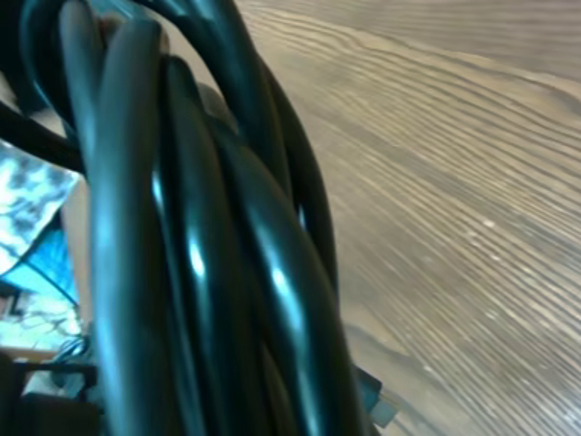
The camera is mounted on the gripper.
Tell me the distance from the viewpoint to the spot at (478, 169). Maybe 0.272 metres.
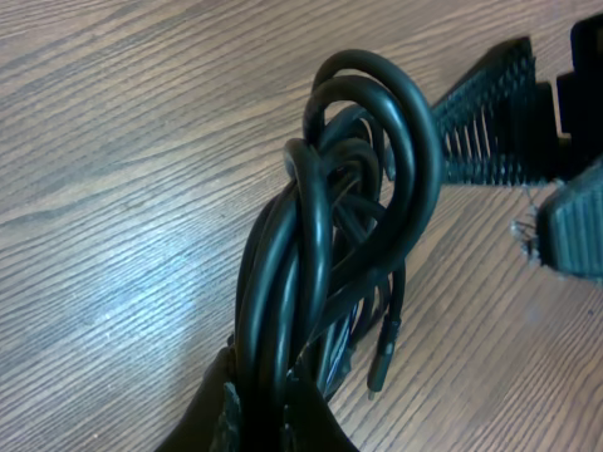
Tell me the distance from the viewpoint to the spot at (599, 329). Maybe 0.357 metres.
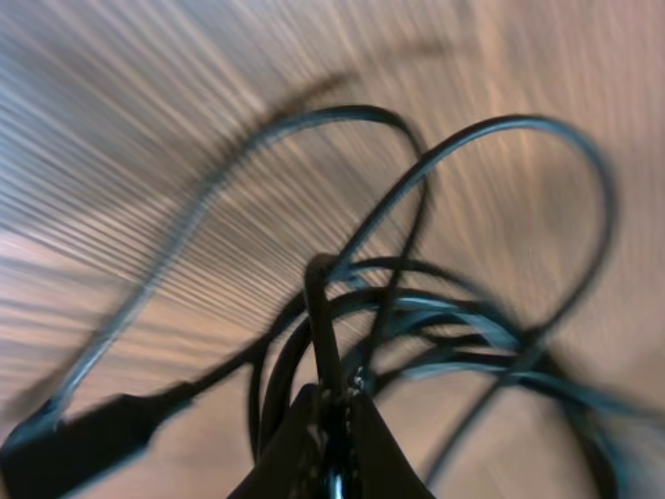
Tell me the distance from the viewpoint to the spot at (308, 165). Maybe 0.168 metres.
